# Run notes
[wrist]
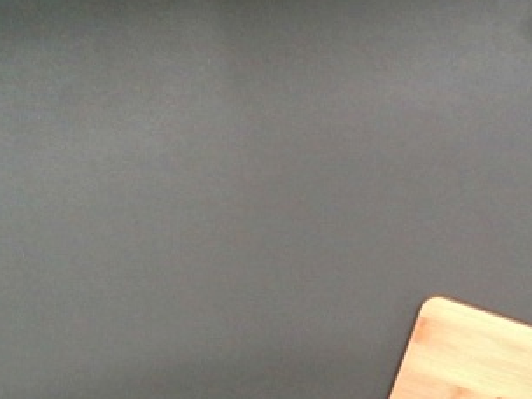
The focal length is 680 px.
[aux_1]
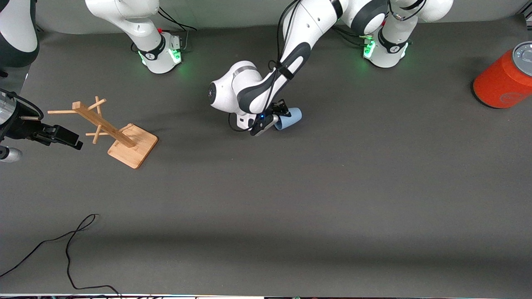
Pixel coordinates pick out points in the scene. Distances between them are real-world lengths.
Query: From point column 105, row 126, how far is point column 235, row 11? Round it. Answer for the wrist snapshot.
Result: 14 centimetres
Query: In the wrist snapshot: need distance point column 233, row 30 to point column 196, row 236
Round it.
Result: 17 centimetres
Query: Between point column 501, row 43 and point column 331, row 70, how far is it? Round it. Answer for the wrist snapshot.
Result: 14 centimetres
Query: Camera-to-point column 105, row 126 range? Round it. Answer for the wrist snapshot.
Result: 58 centimetres
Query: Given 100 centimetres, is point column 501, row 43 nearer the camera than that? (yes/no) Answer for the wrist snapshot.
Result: yes
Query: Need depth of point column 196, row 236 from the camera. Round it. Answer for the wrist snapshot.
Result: 57 centimetres
